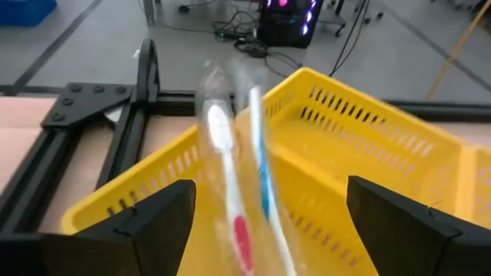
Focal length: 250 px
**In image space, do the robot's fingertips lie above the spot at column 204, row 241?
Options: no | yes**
yes

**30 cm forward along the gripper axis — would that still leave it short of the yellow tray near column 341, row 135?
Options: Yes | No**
No

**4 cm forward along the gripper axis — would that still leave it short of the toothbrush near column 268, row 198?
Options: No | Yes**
No

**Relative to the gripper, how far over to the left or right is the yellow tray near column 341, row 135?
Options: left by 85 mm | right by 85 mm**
right by 85 mm

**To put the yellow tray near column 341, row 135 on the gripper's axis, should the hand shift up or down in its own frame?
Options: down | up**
down

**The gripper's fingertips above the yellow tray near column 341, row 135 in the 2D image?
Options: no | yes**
no

